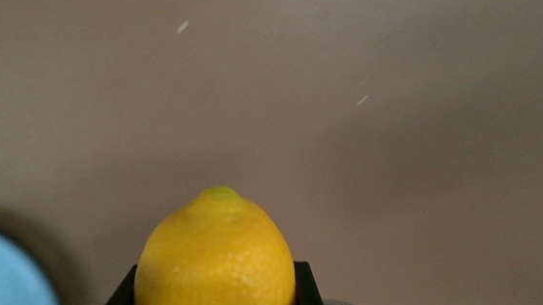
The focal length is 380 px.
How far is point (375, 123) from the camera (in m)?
0.31
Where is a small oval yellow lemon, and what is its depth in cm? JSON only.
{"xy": [214, 286], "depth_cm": 11.5}
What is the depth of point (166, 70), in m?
0.30
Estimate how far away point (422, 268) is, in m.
0.34
